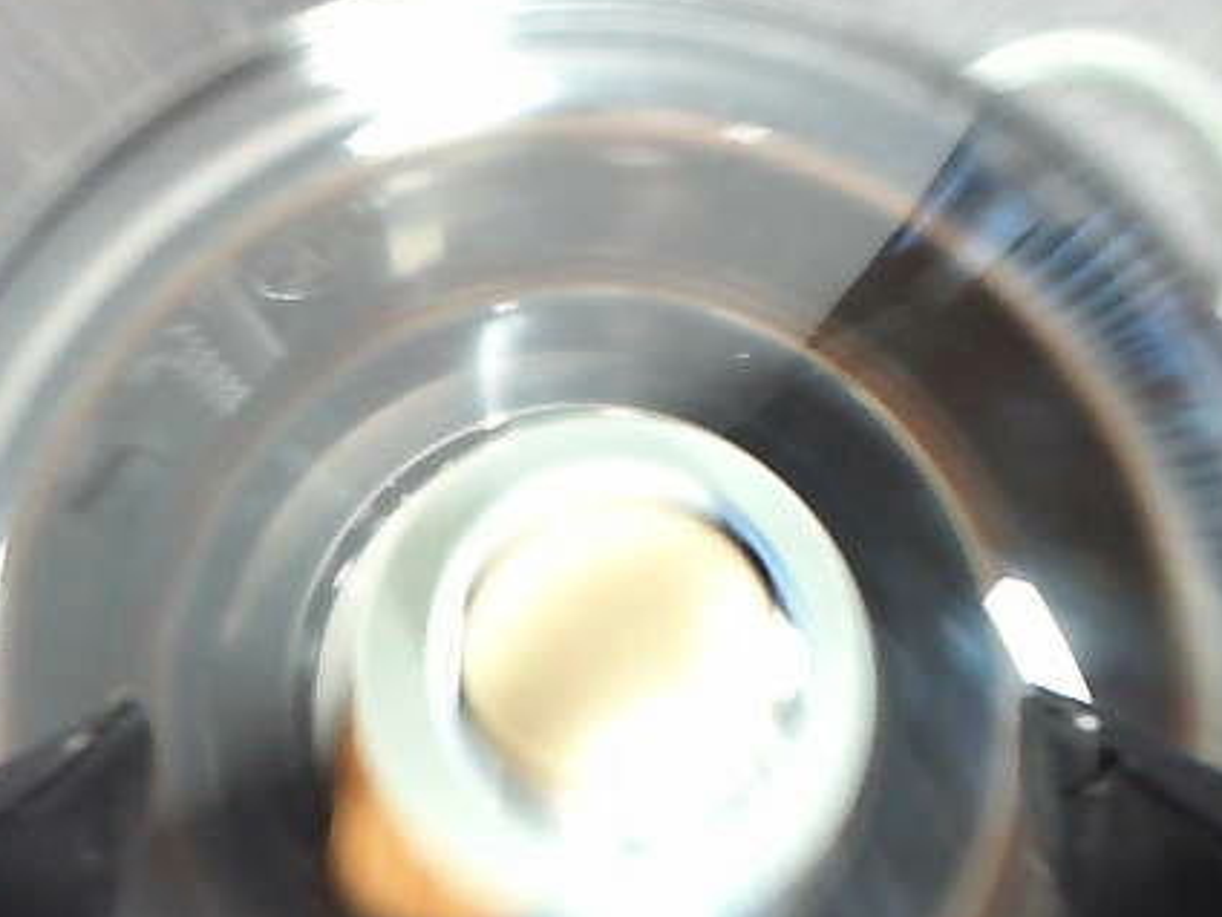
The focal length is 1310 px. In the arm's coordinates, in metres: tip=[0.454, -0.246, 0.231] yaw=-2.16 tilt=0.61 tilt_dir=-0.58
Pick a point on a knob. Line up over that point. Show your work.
Knob: pixel (612, 670)
Going straight down, the gripper lands at: (588, 744)
Offset right in the picture ≈ 0.003 m
Offset up in the picture ≈ 0.009 m
Picture right, in the arm's axes = (cos(yaw), sin(yaw)) = (cos(-2.16), sin(-2.16)) = (-0.556, -0.831)
Picture up, in the arm's axes = (-sin(yaw), cos(yaw)) = (0.831, -0.556)
Move = offset right × picture right + offset up × picture up = 0.003 × (-0.556, -0.831) + 0.009 × (0.831, -0.556) = (0.006, -0.007) m
New position = tip + move = (0.454, -0.246) + (0.006, -0.007) = (0.460, -0.253) m
Length of the move = √(0.006² + (-0.007)²) = 0.009 m
Lined up to begin with (within 0.02 m)? 0.009 < 0.02, so yes
